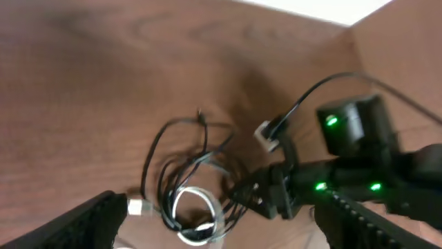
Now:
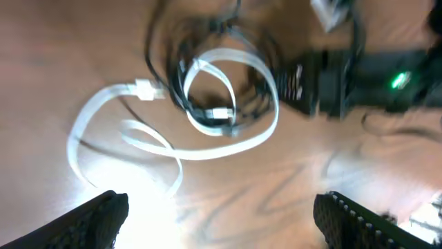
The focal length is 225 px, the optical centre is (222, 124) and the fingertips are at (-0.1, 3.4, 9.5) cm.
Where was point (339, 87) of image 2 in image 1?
[283, 196]
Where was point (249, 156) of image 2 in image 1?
out of view
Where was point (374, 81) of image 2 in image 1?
[306, 188]
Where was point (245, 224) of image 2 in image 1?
out of view
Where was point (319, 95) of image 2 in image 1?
[273, 203]
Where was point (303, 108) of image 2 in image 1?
[264, 213]
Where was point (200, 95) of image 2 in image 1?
[185, 213]
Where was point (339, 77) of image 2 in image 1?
[281, 189]
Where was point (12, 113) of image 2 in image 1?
out of view
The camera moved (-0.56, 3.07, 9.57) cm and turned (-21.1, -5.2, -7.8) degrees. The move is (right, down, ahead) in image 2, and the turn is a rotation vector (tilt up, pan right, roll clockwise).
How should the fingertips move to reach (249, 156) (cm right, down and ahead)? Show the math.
Same point in image 1: out of view, so can't triangulate
Estimated depth ≈ 30.9 cm
Right of the camera = (x - centre x) * depth / focal length = (249 - 222) * 30.9 / 225 = 3.7 cm
Down from the camera = (y - centre y) * depth / focal length = (156 - 124) * 30.9 / 225 = 4.4 cm
From the fingertips = (right, down, depth) - fingertips = (3.7, 4.4, 30.9) - (-0.1, 3.4, 9.5) = (3.8, 1.0, 21.4) cm
Between the fingers? no
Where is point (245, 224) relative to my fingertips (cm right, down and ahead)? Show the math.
Same point in image 1: out of view, so can't triangulate
Estimated depth ≈ 32.3 cm
Right of the camera = (x - centre x) * depth / focal length = (245 - 222) * 32.3 / 225 = 3.3 cm
Down from the camera = (y - centre y) * depth / focal length = (224 - 124) * 32.3 / 225 = 14.4 cm
From the fingertips = (right, down, depth) - fingertips = (3.3, 14.4, 32.3) - (-0.1, 3.4, 9.5) = (3.4, 11.0, 22.8) cm
Between the fingers? no
